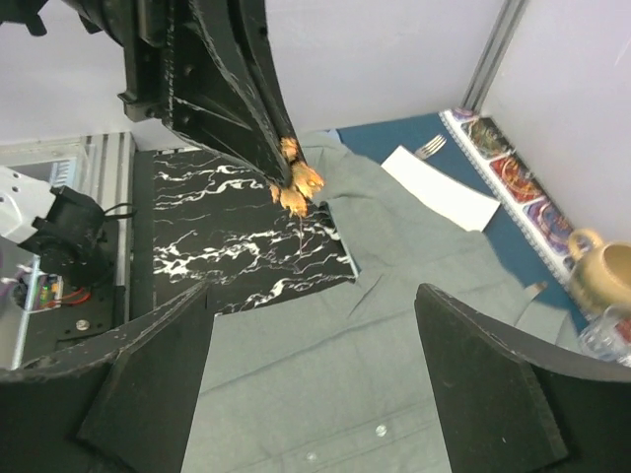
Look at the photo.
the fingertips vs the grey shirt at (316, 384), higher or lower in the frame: higher
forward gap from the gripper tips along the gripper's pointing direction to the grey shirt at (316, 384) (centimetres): 9.5
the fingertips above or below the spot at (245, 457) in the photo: above
